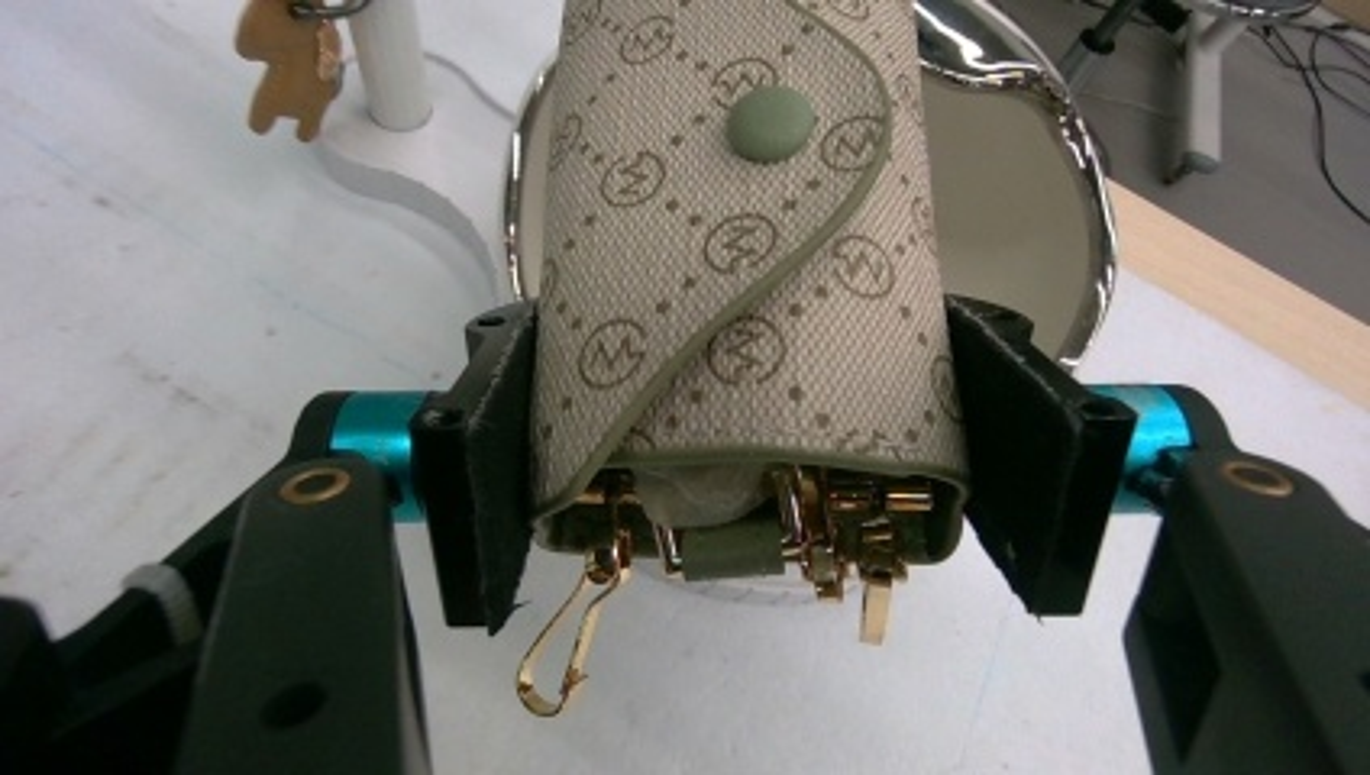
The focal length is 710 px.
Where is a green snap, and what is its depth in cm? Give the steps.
Pixel: (773, 121)
Edge pixels: (728, 125), (812, 125)
Span in the image = 812 - 728 = 84 px
True span ≈ 1.0 cm
Distance from the camera = focal length · true span / span in the image = 710 · 1.0 / 84 = 8.5 cm
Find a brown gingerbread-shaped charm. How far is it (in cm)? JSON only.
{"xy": [298, 43], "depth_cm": 18.5}
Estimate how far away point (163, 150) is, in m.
0.224
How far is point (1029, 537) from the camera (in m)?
0.081
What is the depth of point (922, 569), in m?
0.214
